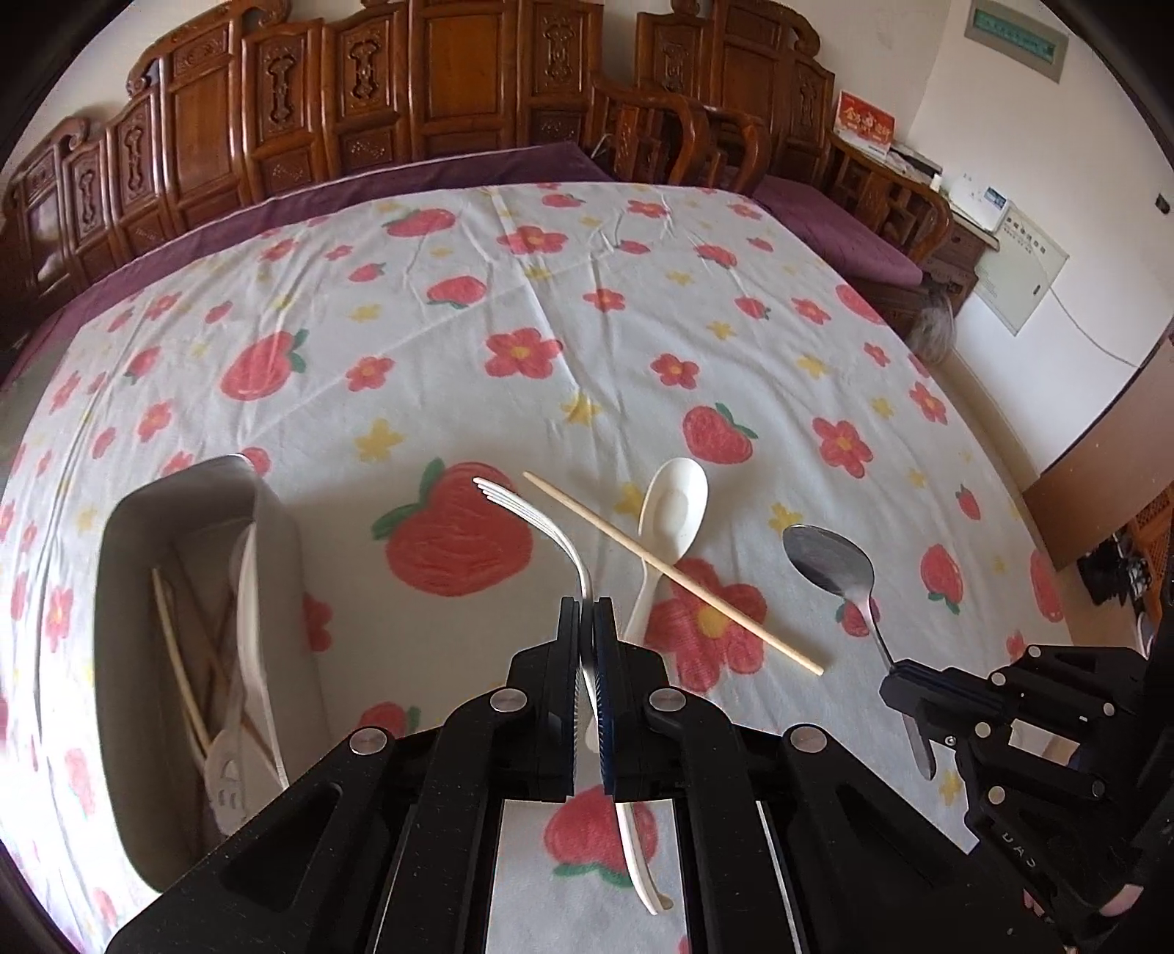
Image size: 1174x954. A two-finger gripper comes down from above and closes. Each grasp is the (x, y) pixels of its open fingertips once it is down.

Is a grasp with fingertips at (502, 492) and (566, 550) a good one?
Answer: No

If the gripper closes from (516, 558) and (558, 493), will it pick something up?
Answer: Yes

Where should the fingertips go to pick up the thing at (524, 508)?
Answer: [[505, 553], [558, 489]]

